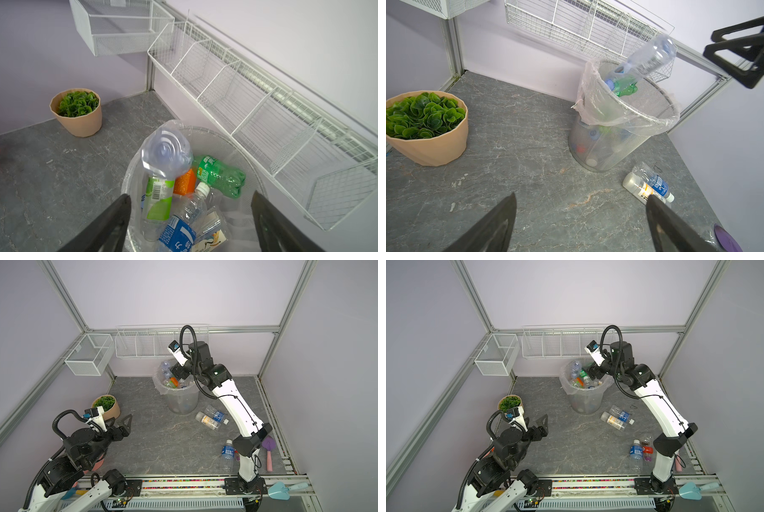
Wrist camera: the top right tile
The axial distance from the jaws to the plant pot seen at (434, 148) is 18 cm.
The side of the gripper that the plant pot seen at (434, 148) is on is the left.
